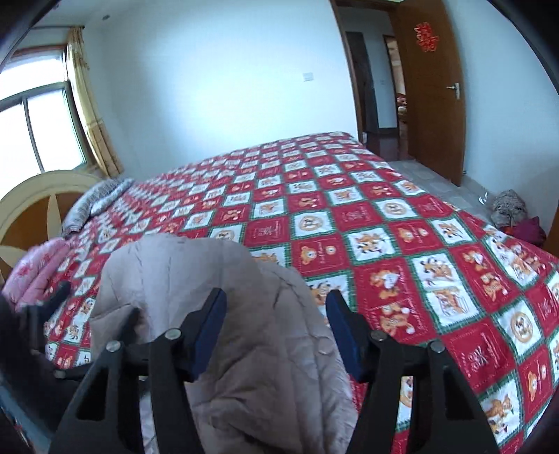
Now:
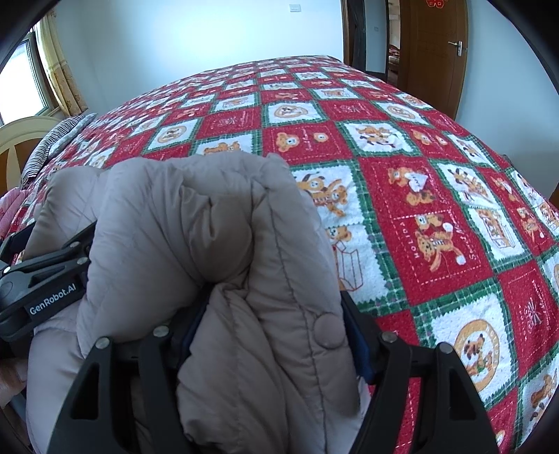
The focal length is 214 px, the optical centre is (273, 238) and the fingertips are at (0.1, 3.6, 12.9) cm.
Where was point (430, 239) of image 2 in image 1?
[391, 320]
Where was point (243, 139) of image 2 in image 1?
[278, 251]
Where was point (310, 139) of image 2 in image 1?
[323, 252]
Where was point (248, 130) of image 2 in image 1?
[281, 242]
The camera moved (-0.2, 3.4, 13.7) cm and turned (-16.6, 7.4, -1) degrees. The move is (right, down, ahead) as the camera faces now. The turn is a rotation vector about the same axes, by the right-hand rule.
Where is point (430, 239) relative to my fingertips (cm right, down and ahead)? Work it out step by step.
In image 1: (391, 320)
Lens distortion: significant, but it mostly cancels in the depth
Corrected for the turn = (391, 320) rotated by (16.6, -7.4, 1) degrees = (350, 253)
Disparity in x = 350 - 430 = -80 px
Pixels from centre = 350 - 273 = 77 px
Depth = (focal length · move right - pixels from centre · move ahead) / disparity = (214 · (-0.2) - 77 · 13.7) / (-80) = (-42.8 - 1054.9) / (-80) = -1097.7 / (-80) = 13.7 cm
Right of the camera ≈ 12.6 cm
Down from the camera ≈ 0.0 cm
From the fingertips = (right, down, depth) - fingertips = (12.6, 0.0, 13.7) - (0.1, 3.6, 12.9) = (12.5, -3.6, 0.8) cm
Would the fingertips close on that exact spot? no
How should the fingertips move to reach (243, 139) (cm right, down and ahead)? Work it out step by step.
In image 1: (278, 251)
Lens distortion: too large to triangulate
Estimated depth ≈ 24.4 cm
Right of the camera ≈ -3.8 cm
Down from the camera ≈ -12.3 cm
From the fingertips = (right, down, depth) - fingertips = (-3.8, -12.3, 24.4) - (0.1, 3.6, 12.9) = (-3.9, -15.9, 11.5) cm
Would the fingertips close on that exact spot? no
